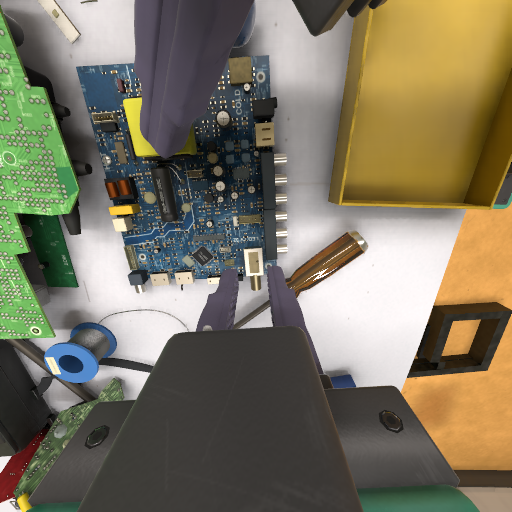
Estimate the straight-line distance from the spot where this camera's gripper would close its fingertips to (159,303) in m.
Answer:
0.102

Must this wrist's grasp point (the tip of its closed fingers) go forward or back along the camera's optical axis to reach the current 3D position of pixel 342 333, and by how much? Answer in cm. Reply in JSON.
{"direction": "forward", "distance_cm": 5.1}

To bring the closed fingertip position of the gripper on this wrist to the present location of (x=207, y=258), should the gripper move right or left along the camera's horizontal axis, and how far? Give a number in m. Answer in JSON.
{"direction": "left", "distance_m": 0.039}

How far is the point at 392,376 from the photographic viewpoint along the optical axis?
240 mm

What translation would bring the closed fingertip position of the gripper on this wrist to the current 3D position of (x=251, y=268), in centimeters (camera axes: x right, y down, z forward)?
(-0.1, -0.6, 0.9)

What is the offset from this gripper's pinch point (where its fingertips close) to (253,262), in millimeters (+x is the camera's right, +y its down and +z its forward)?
(0, -11, 7)

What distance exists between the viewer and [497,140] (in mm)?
149

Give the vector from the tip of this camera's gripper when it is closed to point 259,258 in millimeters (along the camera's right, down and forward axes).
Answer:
(5, -14, 6)

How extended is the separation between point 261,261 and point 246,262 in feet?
0.040

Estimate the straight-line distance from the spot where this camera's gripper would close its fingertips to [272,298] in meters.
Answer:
0.049

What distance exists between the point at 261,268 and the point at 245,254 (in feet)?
0.059

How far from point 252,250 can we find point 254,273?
2.0 centimetres

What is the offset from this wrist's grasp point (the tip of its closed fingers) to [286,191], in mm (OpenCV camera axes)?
(27, -68, 3)

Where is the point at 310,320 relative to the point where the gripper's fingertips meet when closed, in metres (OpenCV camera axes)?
(0.057, 0.048, 0.045)

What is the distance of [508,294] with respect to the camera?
1.063m

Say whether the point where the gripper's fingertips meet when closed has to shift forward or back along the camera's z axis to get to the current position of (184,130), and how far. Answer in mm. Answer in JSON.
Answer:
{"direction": "back", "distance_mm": 53}

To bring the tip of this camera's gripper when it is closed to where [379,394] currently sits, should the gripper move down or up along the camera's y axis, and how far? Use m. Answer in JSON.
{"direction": "down", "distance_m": 0.019}

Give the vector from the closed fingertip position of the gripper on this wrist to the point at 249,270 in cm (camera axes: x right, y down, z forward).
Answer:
(-0.3, -0.4, 1.0)

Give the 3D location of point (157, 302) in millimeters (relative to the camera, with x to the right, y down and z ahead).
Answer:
(-94, 45, 205)

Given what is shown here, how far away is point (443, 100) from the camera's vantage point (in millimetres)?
148
